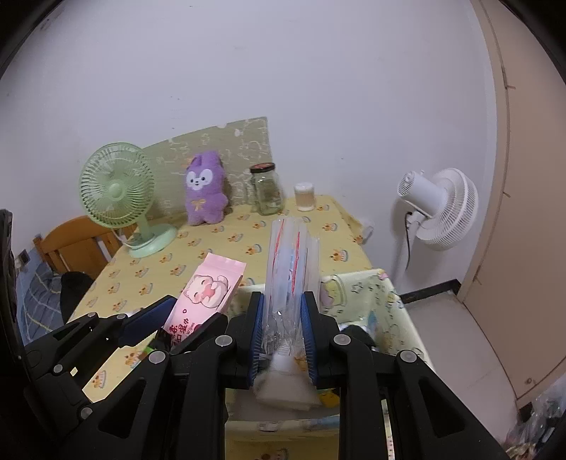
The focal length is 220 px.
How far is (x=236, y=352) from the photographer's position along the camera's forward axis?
7.6cm

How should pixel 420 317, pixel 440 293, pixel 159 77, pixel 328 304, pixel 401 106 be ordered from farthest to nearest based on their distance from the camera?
pixel 440 293, pixel 420 317, pixel 401 106, pixel 159 77, pixel 328 304

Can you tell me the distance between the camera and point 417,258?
3.018ft

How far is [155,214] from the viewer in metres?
0.722

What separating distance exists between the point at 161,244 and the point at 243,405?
50.1cm

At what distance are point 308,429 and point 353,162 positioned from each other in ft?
2.374

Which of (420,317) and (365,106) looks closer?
(365,106)

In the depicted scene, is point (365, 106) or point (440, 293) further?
point (440, 293)

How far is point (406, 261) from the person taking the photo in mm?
709

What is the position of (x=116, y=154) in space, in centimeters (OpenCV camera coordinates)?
(-37.8, -20.4, 36.4)

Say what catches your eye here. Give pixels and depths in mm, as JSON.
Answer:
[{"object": "fabric bin", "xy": [375, 294], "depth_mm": 234}, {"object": "pink pack", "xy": [205, 294], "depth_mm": 145}]

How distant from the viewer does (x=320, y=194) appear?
2.370 ft

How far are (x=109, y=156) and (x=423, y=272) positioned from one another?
135.4 cm

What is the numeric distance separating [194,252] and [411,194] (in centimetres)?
62.3

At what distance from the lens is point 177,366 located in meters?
0.067

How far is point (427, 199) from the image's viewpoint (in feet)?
1.775

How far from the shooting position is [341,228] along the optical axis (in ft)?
1.664

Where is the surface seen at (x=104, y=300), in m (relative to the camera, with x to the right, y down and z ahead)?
(-0.422, 0.135, 0.380)
